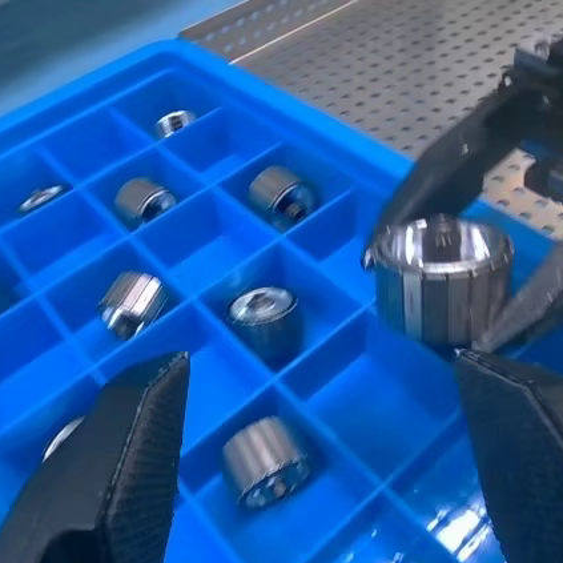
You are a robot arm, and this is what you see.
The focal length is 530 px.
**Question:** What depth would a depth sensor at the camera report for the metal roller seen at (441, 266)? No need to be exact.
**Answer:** Roughly 13 centimetres

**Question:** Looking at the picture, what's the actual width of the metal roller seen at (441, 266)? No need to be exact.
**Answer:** Roughly 3 centimetres

